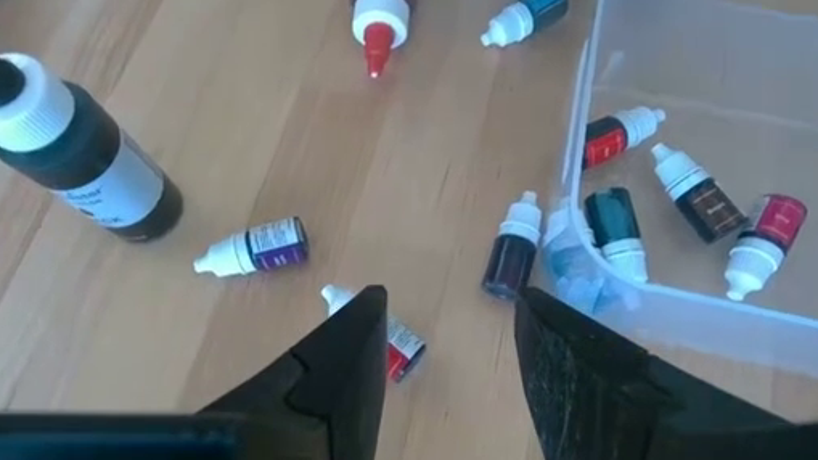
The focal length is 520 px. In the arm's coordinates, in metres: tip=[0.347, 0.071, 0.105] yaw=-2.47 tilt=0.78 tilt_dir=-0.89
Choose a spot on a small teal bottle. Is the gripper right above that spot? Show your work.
Small teal bottle: at (539, 10)
Going straight down, the gripper lands at: (430, 398)
Offset right in the image ≈ 0.057 m
Offset up in the image ≈ 0.183 m
Image right, in the arm's axes = (cos(yaw), sin(yaw)) = (cos(-2.47), sin(-2.47)) = (-0.783, -0.622)
Image up, in the arm's axes = (-sin(yaw), cos(yaw)) = (0.622, -0.783)
Move = offset right · image right + offset up · image up = 0.057 · (-0.783, -0.622) + 0.183 · (0.622, -0.783) = (0.069, -0.179) m
Target = tip + move = (0.347, 0.071) + (0.069, -0.179) = (0.416, -0.108) m
Length of the move = √(0.069² + (-0.179)²) = 0.192 m
Lined up (within 0.02 m)? 0.192 ≥ 0.02, so no
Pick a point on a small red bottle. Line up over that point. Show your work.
Small red bottle: at (386, 10)
Going straight down, the gripper lands at: (430, 398)
Offset right in the image ≈ -0.019 m
Offset up in the image ≈ 0.172 m
Image right, in the arm's axes = (cos(yaw), sin(yaw)) = (cos(-2.47), sin(-2.47)) = (-0.783, -0.622)
Image up, in the arm's axes = (-sin(yaw), cos(yaw)) = (0.622, -0.783)
Move = offset right · image right + offset up · image up = -0.019 · (-0.783, -0.622) + 0.172 · (0.622, -0.783) = (0.122, -0.123) m
Target = tip + move = (0.347, 0.071) + (0.122, -0.123) = (0.469, -0.052) m
Length of the move = √(0.122² + (-0.123)²) = 0.173 m
Lined up before the move (within 0.02 m)? 0.173 ≥ 0.02, so no
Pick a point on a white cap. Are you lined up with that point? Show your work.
White cap: at (24, 124)
Going straight down, the gripper lands at: (430, 398)
Offset right in the image ≈ -0.124 m
Offset up in the image ≈ 0.066 m
Image right, in the arm's axes = (cos(yaw), sin(yaw)) = (cos(-2.47), sin(-2.47)) = (-0.783, -0.622)
Image up, in the arm's axes = (-sin(yaw), cos(yaw)) = (0.622, -0.783)
Move = offset right · image right + offset up · image up = -0.124 · (-0.783, -0.622) + 0.066 · (0.622, -0.783) = (0.138, 0.025) m
Target = tip + move = (0.347, 0.071) + (0.138, 0.025) = (0.485, 0.096) m
Length of the move = √(0.138² + 0.025²) = 0.140 m
Lined up (within 0.02 m)? 0.140 ≥ 0.02, so no
